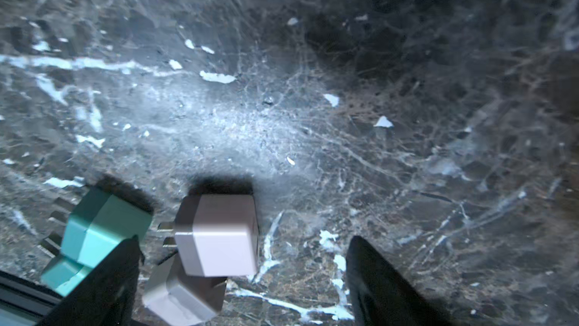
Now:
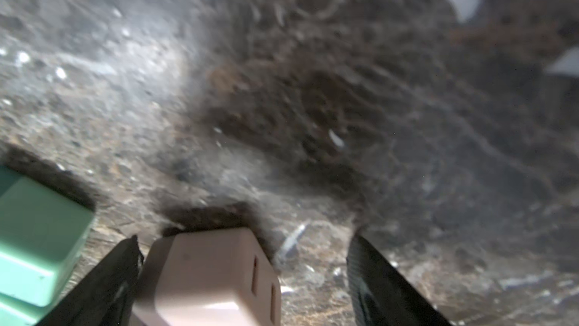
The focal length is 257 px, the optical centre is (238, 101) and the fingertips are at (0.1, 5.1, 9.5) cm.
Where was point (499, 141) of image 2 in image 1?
[367, 158]
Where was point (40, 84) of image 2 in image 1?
[133, 139]
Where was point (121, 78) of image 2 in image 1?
[179, 134]
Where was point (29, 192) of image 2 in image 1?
[117, 203]
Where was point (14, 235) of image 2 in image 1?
[113, 227]
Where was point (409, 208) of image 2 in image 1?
[336, 197]
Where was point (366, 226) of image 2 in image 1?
[315, 211]
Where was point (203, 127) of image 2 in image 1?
[222, 158]
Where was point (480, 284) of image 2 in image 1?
[387, 244]
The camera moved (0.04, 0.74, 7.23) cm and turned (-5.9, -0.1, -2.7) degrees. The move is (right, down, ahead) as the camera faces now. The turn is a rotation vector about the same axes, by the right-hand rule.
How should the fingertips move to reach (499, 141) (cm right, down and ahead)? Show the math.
Same point in image 1: (367, 158)
Lens distortion: small
Without the rotation = (367, 158) rotated by (5.9, 0.1, 2.7) degrees = (363, 137)
Disparity in x = 363 - 499 = -136 px
Pixels from centre = 363 - 238 = 125 px
Depth = (focal length * move right - pixels from centre * move ahead) / disparity = (257 * 0.04 - 125 * 7.23) / (-136) = (10.28 - 903.75) / (-136) = -893.47 / (-136) = 6.6 cm
Right of the camera = (x - centre x) * depth / focal length = (499 - 238) * 6.6 / 257 = 6.7 cm
Down from the camera = (y - centre y) * depth / focal length = (141 - 101) * 6.6 / 257 = 1.0 cm
Offset = (right, down, depth) - fingertips = (6.7, 1.0, 6.6) - (0.1, 5.1, 9.5) = (6.6, -4.1, -2.9) cm
Between the fingers? no
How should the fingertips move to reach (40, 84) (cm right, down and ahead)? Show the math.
Same point in image 1: (133, 139)
Lens distortion: small
Without the rotation = (133, 139) rotated by (5.9, 0.1, 2.7) degrees = (133, 107)
Disparity in x = 133 - 40 = 93 px
Pixels from centre = 133 - 238 = -105 px
Depth = (focal length * move right - pixels from centre * move ahead) / disparity = (257 * 0.04 - (-105) * 7.23) / 93 = (10.28 - (-759.15)) / 93 = 769.43 / 93 = 8.3 cm
Right of the camera = (x - centre x) * depth / focal length = (40 - 238) * 8.3 / 257 = -6.4 cm
Down from the camera = (y - centre y) * depth / focal length = (84 - 101) * 8.3 / 257 = -0.5 cm
Offset = (right, down, depth) - fingertips = (-6.4, -0.5, 8.3) - (0.1, 5.1, 9.5) = (-6.5, -5.6, -1.2) cm
Between the fingers? no
